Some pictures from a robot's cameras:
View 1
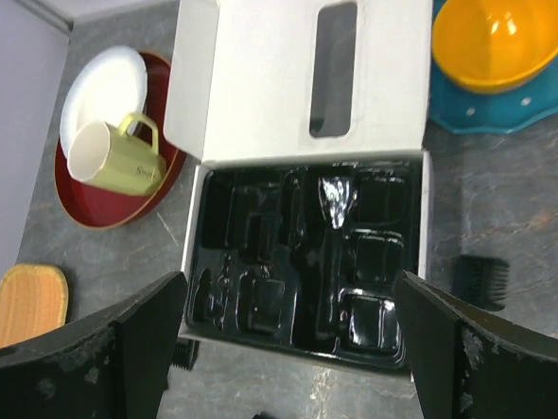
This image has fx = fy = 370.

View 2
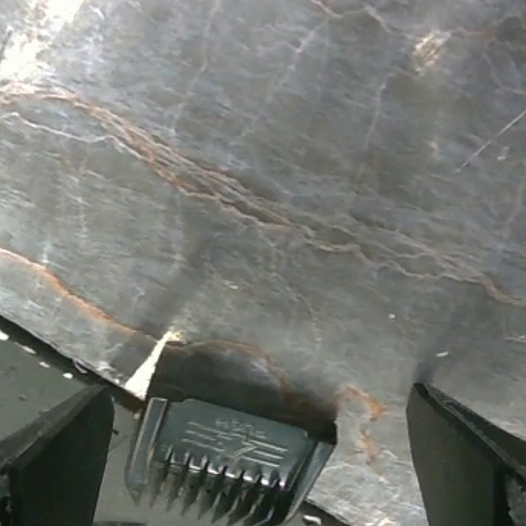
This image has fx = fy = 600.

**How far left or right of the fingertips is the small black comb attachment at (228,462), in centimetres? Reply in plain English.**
The left/right displacement of the small black comb attachment at (228,462) relative to the tool tip is 0.8 centimetres to the left.

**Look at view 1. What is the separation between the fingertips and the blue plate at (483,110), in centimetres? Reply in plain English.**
From the end effector fingertips to the blue plate at (483,110) it is 32.4 centimetres.

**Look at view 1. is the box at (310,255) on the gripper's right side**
yes

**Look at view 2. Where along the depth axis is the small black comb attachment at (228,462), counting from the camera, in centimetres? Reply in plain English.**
The camera's distance to the small black comb attachment at (228,462) comes out to 14.7 centimetres.

